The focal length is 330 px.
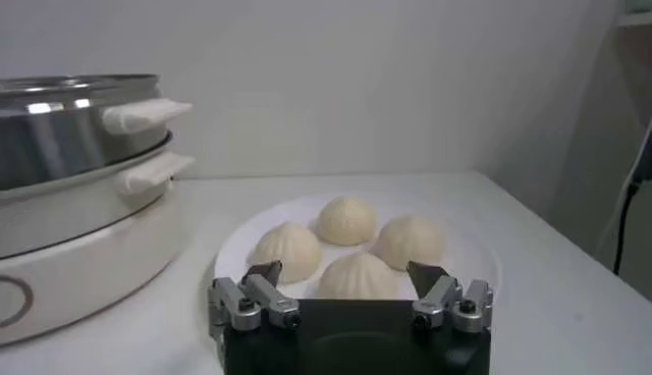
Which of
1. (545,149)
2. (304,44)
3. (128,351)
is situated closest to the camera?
(128,351)

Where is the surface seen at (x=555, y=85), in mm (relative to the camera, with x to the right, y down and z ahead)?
(433, -199, 634)

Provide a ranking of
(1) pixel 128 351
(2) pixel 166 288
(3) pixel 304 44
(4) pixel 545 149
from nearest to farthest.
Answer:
(1) pixel 128 351 → (2) pixel 166 288 → (3) pixel 304 44 → (4) pixel 545 149

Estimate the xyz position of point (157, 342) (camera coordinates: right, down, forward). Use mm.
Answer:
(-148, 132, 284)

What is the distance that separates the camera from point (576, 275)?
37.1cm

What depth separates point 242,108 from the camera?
24.65 inches

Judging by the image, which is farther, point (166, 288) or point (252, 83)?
point (252, 83)

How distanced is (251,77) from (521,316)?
54.1 centimetres

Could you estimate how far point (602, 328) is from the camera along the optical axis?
30.0 cm

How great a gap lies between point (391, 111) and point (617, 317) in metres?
0.451

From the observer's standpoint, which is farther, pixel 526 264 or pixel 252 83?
pixel 252 83

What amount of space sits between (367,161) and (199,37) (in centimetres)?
38.1

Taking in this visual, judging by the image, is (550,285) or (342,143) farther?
(342,143)

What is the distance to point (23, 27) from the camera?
569 millimetres

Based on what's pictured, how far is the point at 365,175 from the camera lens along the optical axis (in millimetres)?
681

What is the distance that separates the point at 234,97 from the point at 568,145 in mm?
675

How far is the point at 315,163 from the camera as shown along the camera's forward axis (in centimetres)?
67.2

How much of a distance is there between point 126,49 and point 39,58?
159 mm

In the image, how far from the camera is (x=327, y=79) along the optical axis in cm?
61.2

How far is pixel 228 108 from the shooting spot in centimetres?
62.4

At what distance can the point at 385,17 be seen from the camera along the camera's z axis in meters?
0.577

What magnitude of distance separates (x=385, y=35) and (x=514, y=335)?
19.81 inches

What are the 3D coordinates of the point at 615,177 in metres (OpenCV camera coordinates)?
(0.613, -0.024, 0.708)
